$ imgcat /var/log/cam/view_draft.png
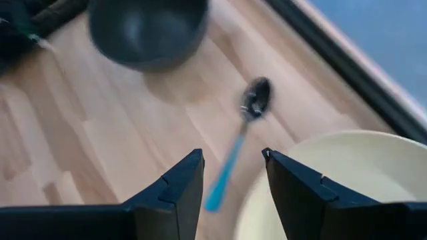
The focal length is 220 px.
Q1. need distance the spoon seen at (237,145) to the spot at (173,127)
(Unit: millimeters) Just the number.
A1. 89

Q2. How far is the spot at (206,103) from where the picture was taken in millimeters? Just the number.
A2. 294

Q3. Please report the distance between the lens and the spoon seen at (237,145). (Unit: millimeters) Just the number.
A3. 274

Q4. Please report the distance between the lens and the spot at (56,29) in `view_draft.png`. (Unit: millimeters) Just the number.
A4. 361

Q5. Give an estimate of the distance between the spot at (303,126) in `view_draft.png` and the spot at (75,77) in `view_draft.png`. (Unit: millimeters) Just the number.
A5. 346

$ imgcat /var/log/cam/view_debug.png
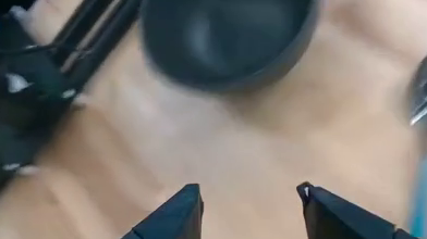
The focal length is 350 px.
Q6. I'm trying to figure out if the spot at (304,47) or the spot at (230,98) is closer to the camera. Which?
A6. spot at (304,47)

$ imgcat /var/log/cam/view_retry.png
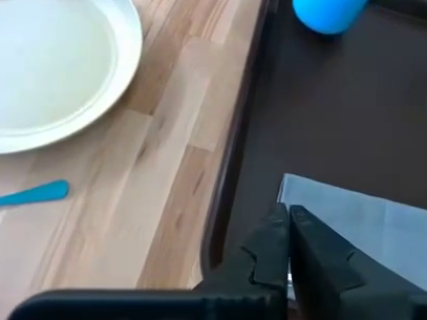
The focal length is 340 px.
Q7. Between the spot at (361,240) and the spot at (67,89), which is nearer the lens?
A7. spot at (361,240)

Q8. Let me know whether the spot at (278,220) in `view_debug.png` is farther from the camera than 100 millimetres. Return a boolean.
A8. true

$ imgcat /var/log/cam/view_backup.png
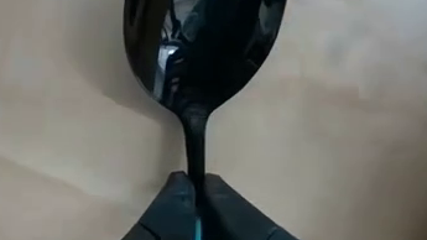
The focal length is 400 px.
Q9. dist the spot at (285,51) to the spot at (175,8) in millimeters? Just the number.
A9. 31

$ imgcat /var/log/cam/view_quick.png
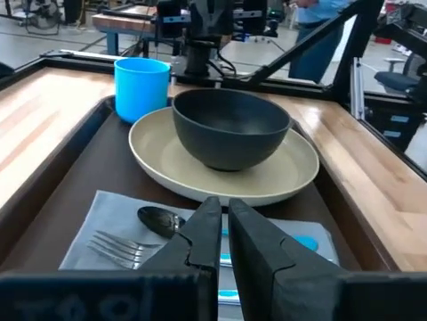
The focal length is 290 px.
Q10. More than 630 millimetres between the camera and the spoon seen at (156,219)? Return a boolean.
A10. false

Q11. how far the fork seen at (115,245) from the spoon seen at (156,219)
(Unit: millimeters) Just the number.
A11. 44

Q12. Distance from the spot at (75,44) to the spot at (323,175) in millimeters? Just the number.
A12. 4012

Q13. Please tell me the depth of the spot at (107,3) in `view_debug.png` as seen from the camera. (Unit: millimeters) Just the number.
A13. 443

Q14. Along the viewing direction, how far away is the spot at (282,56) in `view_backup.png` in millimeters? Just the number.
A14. 103

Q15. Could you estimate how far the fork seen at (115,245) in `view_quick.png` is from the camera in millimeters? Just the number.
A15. 249

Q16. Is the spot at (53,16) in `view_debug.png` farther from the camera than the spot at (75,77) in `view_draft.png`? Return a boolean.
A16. true

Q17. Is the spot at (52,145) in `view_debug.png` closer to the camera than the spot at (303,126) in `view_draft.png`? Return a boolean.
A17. false

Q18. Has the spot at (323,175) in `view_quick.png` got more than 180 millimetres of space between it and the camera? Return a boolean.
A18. true

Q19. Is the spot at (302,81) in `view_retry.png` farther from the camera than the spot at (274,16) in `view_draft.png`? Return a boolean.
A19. true

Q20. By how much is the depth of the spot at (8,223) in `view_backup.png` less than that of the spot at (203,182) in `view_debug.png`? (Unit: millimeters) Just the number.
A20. 208

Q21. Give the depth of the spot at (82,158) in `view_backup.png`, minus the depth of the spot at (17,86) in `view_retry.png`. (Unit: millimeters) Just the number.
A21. -281

